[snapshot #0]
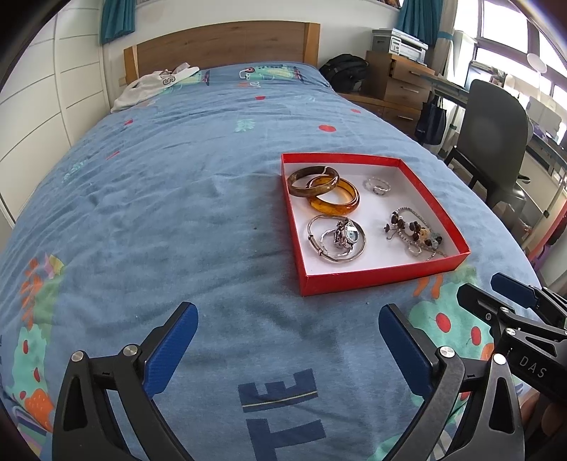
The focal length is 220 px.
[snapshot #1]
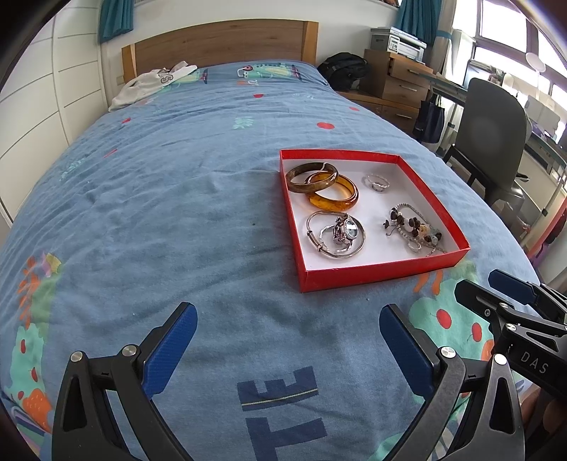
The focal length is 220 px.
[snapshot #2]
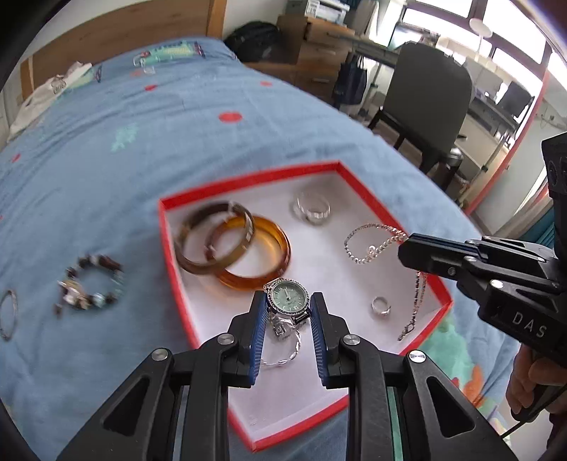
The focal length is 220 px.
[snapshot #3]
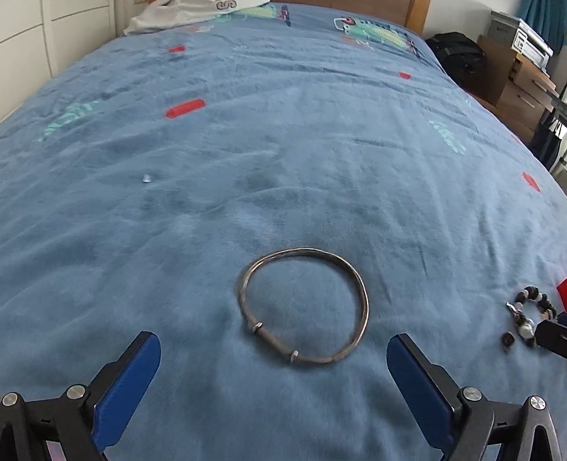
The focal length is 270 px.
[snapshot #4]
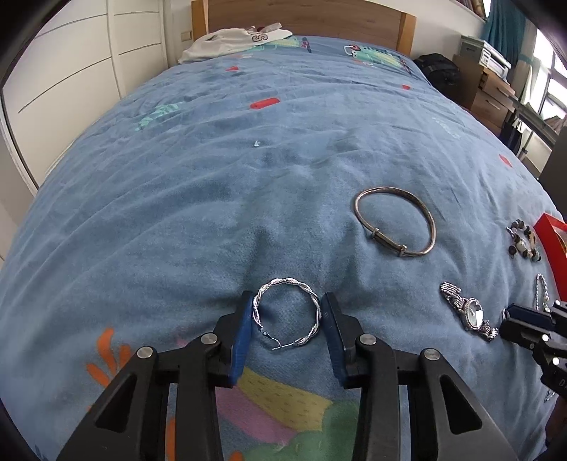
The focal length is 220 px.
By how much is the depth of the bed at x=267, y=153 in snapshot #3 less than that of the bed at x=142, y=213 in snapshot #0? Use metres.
0.04 m

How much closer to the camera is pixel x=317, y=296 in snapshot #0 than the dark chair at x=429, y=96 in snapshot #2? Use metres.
0.45 m

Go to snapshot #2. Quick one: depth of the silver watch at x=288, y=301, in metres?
0.12 m

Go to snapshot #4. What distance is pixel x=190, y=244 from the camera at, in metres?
0.13 m

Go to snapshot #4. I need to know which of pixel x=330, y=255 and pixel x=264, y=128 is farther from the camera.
pixel x=264, y=128

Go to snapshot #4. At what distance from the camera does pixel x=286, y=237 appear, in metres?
0.13 m

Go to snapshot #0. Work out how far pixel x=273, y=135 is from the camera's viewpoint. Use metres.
0.43 m

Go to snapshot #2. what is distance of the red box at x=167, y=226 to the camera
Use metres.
0.17 m

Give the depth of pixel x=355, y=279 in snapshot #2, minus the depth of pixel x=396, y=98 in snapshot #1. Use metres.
-1.10 m

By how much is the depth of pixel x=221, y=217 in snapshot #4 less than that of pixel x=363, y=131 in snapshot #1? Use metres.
0.33 m

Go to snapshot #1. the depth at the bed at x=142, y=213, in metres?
0.25 m

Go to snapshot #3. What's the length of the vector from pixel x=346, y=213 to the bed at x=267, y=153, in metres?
0.08 m

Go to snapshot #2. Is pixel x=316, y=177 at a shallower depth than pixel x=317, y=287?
no

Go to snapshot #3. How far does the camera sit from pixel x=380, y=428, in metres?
0.10 m

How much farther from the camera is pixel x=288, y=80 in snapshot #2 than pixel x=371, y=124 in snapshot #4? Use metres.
1.01 m

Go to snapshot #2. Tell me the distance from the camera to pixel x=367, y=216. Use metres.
0.23 m

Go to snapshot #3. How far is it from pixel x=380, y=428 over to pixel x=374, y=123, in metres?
0.30 m

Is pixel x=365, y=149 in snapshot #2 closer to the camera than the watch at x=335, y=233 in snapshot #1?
no

